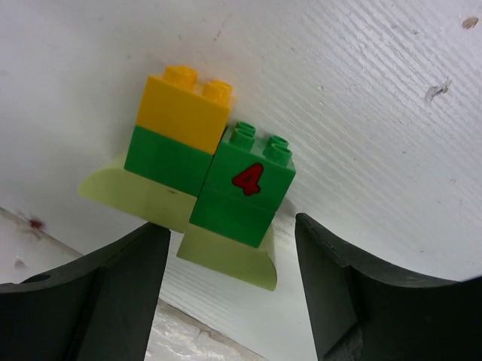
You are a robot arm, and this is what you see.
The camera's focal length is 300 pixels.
Q: Is the yellow brick @ <186, 110> thinner than 0.057 meters across?
A: yes
Q: If the robot picked up the light green curved lego @ <117, 188>, would it need to carry it left or right to reach the dark green brick @ <221, 213>?
A: right
Q: Which 3D move takes the yellow brick @ <186, 110> to the dark green brick @ <221, 213>, stated as camera left/right, up/down and forward/back distances? I need it in meters.
A: 0.012 meters to the right, 0.039 meters down, 0.015 meters forward
Q: To get the light green curved lego @ <117, 188> to the yellow brick @ <186, 110>, which way does it have to go in the frame: down or up?
A: up
